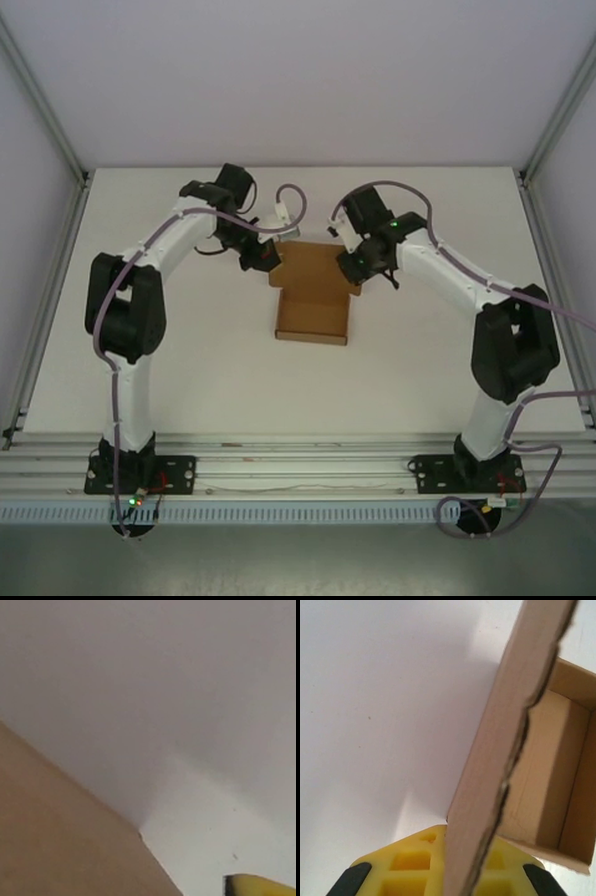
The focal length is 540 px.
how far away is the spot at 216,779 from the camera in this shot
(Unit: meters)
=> About 0.209 meters.
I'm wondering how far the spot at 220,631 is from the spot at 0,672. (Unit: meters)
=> About 0.084 meters, straight-line.
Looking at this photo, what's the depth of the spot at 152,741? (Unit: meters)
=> Its depth is about 0.207 meters.
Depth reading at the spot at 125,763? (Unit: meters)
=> It's roughly 0.209 meters from the lens.
